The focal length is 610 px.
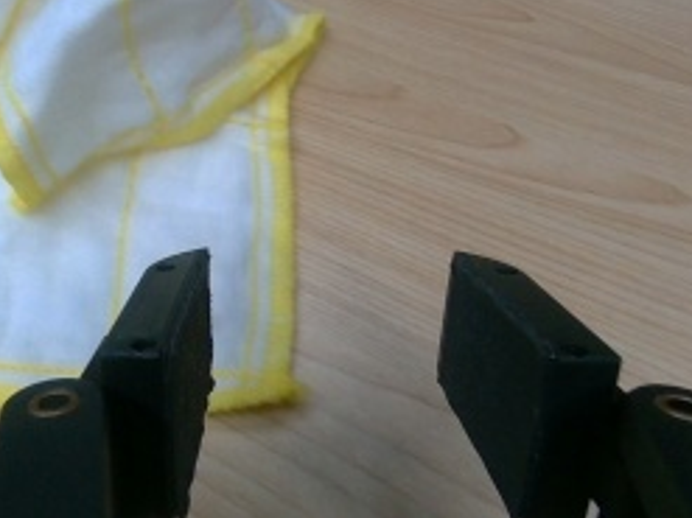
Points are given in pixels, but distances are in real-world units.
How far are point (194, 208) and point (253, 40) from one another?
0.209 feet

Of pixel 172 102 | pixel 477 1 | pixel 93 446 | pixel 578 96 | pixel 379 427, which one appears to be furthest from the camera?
pixel 477 1

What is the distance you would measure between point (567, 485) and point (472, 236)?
4.30 inches

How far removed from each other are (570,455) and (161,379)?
0.050 m

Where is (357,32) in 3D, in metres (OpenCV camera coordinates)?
(0.003, -0.085, 0.233)

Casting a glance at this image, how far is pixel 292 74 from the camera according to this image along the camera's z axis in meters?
0.213

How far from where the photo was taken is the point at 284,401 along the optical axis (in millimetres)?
148

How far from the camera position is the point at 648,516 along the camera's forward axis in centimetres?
6.7

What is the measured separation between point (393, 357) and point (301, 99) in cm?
10.0

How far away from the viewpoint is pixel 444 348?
0.340ft

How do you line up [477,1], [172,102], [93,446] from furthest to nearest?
[477,1], [172,102], [93,446]

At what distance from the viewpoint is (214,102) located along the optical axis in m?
0.185

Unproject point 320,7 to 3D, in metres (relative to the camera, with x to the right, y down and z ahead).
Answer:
(-0.011, -0.099, 0.241)

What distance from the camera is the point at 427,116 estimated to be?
0.684 feet

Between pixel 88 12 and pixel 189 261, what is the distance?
88mm

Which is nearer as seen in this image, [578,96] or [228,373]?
[228,373]

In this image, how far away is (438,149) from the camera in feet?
0.655

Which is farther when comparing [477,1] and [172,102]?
[477,1]

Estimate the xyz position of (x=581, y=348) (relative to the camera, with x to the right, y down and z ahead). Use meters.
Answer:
(0.027, 0.011, 0.075)

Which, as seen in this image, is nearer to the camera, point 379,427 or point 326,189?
point 379,427

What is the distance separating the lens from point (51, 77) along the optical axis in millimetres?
142

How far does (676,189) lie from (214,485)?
0.159 m

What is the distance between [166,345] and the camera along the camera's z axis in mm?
72
